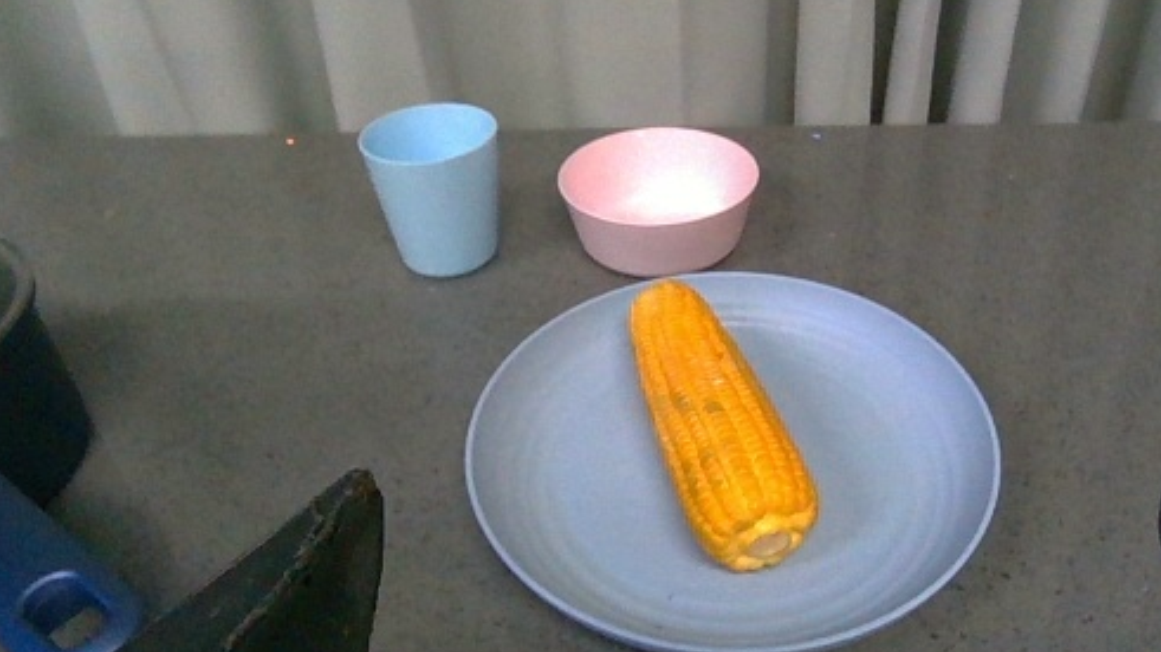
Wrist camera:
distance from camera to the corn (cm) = 37.4
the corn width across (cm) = 4.9
